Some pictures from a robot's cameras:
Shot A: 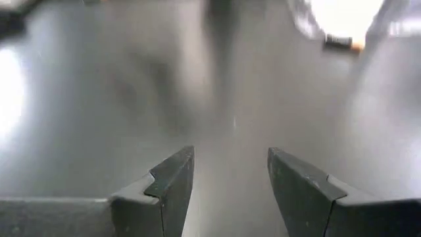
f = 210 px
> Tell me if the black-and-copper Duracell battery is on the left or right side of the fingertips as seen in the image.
right
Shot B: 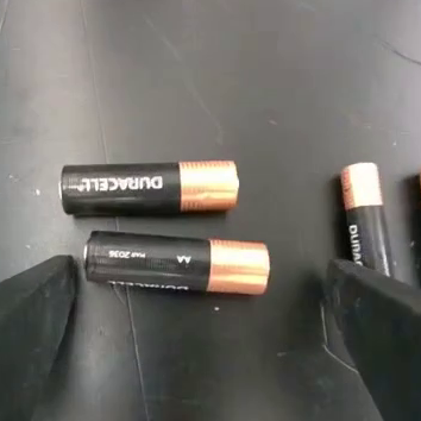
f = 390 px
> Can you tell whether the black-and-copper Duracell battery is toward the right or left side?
left
